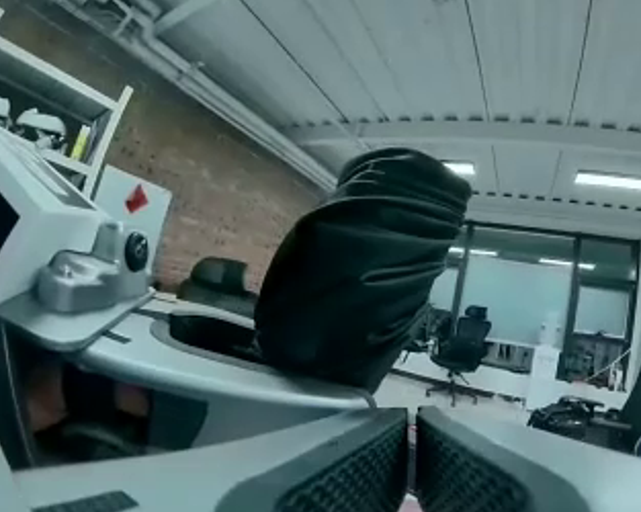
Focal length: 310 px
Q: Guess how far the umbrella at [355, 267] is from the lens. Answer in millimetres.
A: Maybe 109 mm.
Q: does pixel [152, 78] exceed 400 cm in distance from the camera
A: nope
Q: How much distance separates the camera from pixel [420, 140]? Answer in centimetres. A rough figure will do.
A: Close to 288 cm.
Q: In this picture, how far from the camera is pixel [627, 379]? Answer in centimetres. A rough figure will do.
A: Maybe 262 cm.
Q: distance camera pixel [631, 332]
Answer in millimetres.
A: Its depth is about 2752 mm.
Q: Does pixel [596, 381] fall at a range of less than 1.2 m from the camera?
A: nope
